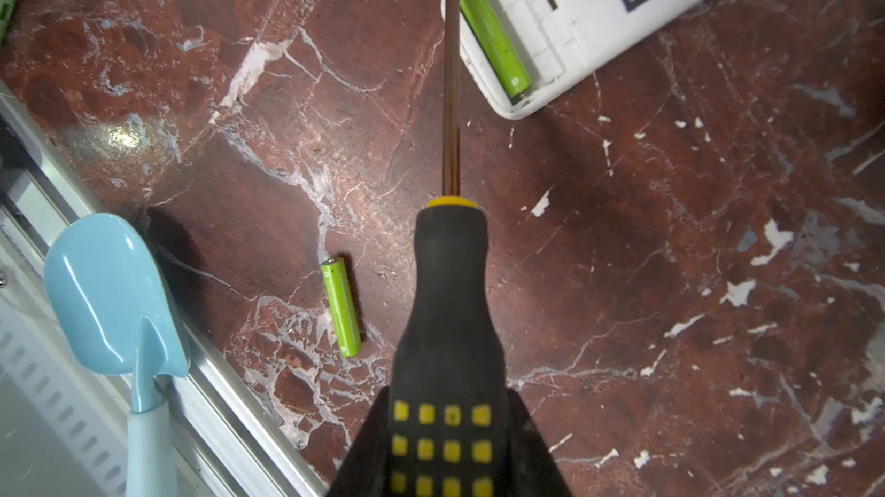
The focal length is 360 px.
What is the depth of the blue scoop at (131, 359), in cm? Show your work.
True size ≈ 14.6 cm
Edges: (81, 219), (176, 484)
Size in the image = √((176 - 81)² + (484 - 219)²) = 282 px
Depth = focal length × true size / size in the image = 360 × 14.6 / 282 = 18.6 cm
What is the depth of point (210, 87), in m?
0.170
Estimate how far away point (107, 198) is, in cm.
19.2
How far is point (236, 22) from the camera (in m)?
0.162
